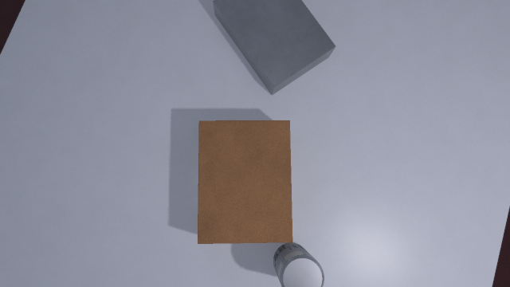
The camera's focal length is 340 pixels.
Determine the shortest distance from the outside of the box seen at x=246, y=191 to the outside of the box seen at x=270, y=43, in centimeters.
6.6 cm

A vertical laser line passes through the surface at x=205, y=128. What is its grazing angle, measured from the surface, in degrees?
90 deg

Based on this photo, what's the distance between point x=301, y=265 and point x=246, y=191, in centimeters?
14.0 cm

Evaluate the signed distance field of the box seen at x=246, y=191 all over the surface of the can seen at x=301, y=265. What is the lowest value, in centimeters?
1.3 cm

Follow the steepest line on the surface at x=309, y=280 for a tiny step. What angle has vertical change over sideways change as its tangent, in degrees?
0 deg

